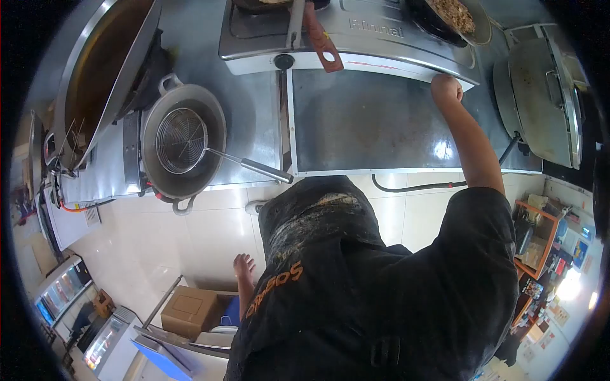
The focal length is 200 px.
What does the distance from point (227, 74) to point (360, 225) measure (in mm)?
506

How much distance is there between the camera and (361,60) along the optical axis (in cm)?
36.7

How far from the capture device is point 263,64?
1.177ft

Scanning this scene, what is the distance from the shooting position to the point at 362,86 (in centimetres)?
43.6

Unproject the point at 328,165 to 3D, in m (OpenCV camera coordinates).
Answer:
(0.044, -0.070, 0.489)

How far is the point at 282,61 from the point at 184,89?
0.25m

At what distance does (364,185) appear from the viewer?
1493 mm

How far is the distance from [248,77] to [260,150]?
0.20 m

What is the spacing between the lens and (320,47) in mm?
244

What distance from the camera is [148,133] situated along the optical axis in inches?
15.17

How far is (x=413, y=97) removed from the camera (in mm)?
444

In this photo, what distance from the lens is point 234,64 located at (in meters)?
0.35

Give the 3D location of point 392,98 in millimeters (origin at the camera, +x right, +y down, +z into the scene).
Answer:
(218, -252, 448)

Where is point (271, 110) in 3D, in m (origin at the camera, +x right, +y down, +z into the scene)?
(-0.095, -0.201, 0.440)

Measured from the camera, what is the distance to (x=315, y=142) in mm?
472
